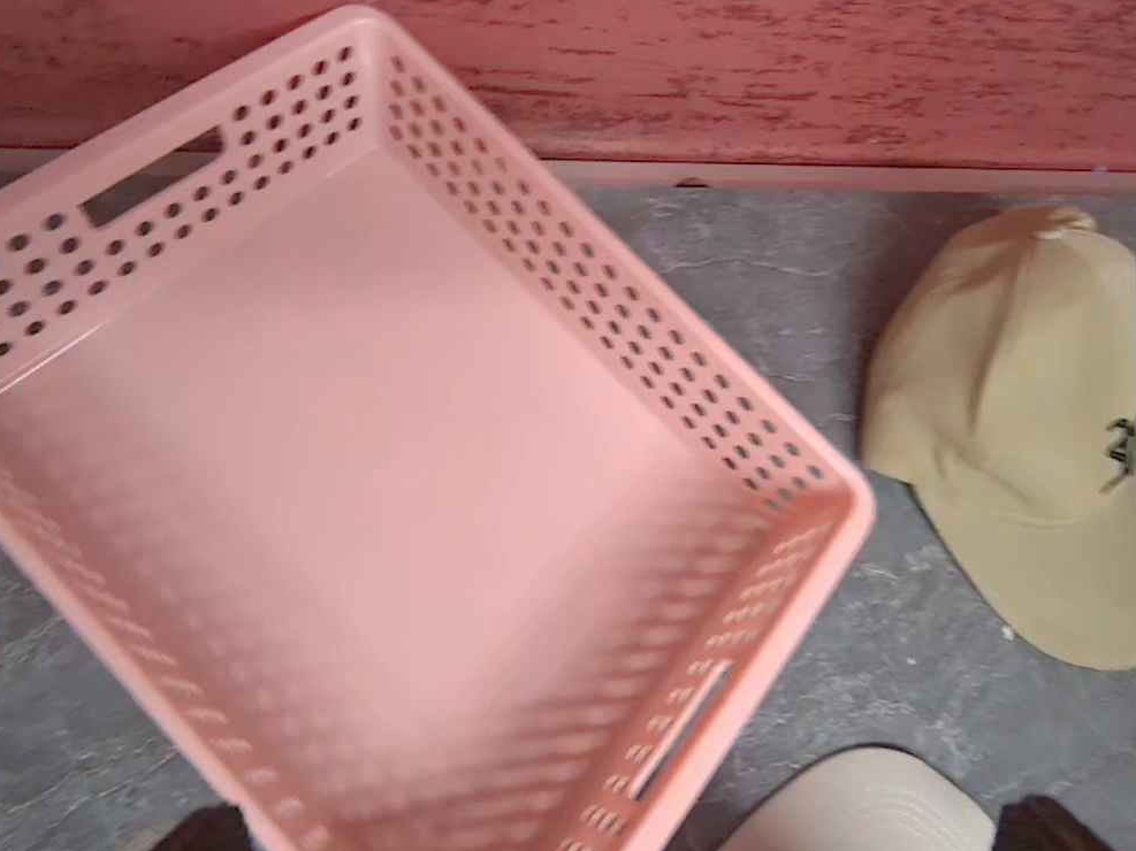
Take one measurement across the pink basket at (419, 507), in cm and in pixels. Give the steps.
Actual size ≈ 34.1 cm
Edge pixels: (102, 135), (688, 808)
Apparent size = √((688 - 102)² + (808 - 135)²) = 892 px
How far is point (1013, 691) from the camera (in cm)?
42.3
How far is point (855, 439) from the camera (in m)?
0.457
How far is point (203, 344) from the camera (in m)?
0.375
